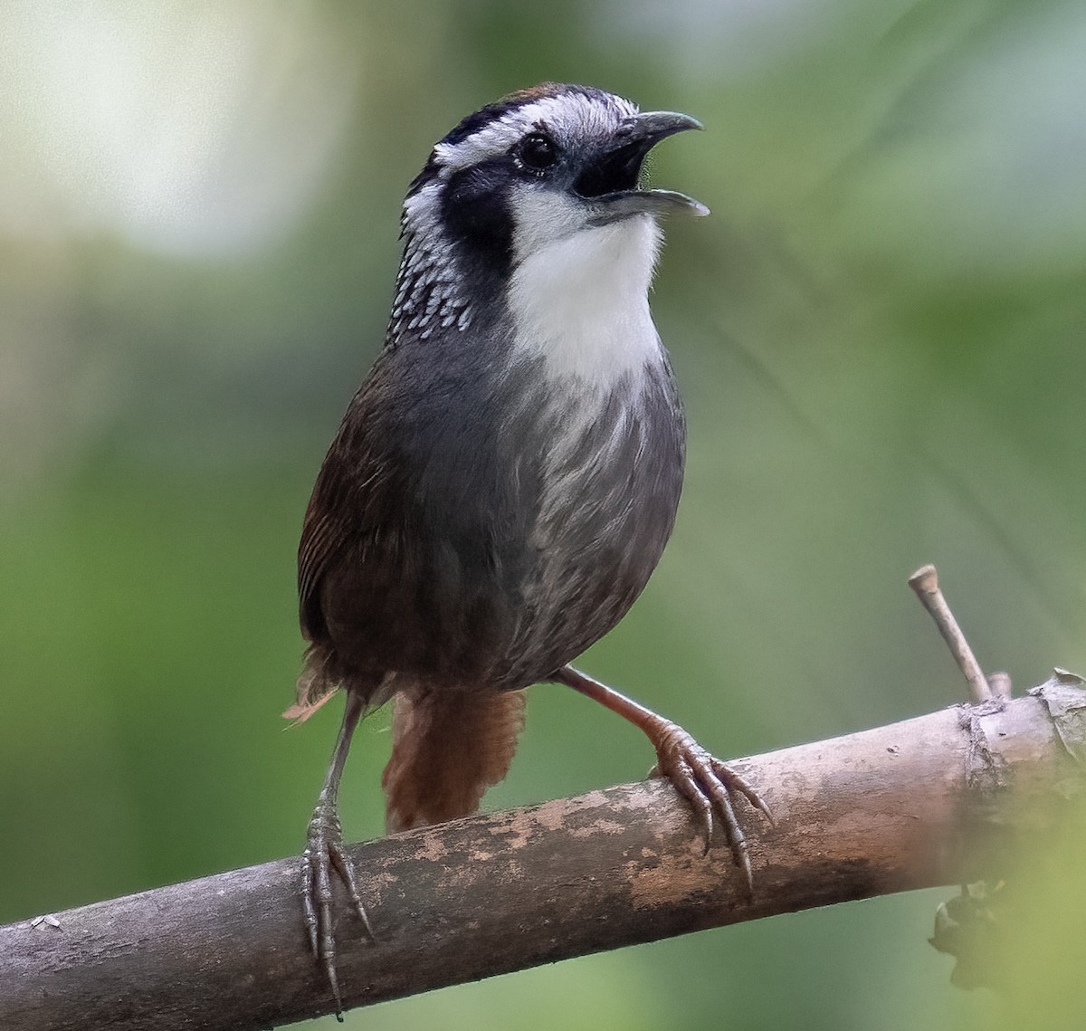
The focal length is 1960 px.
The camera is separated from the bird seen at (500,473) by 23.0 centimetres.
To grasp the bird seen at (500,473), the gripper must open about 4.1 centimetres.
